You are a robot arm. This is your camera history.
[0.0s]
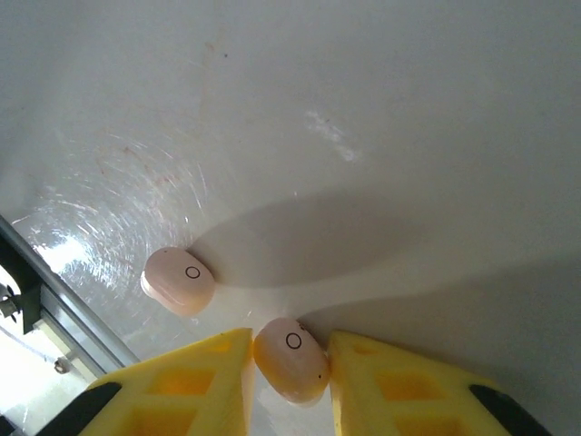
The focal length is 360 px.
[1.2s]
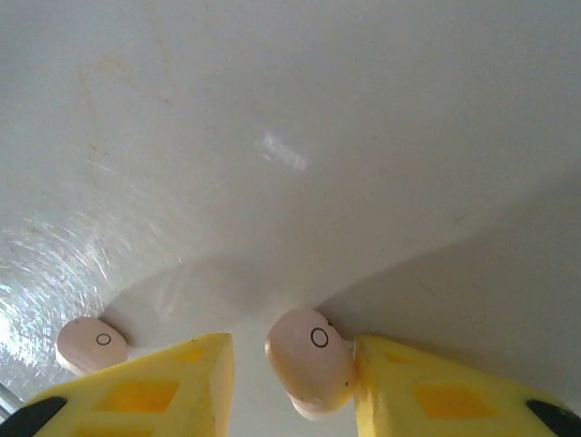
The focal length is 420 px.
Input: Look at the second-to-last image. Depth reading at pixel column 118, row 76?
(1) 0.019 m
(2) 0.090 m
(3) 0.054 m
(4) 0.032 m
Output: (2)
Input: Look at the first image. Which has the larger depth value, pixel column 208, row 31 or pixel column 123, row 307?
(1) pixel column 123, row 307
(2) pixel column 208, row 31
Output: (1)
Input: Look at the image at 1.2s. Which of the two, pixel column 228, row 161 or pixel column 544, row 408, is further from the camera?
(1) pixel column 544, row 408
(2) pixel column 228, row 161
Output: (2)
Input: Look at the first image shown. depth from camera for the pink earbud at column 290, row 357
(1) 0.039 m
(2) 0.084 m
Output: (2)
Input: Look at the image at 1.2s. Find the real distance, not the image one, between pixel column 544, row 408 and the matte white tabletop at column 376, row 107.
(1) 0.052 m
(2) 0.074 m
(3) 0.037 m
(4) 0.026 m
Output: (1)
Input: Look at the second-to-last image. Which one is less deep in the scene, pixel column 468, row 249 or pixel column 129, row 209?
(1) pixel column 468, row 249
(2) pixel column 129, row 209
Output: (1)
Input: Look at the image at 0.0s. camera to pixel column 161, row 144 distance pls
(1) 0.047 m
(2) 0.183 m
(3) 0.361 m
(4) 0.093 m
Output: (4)
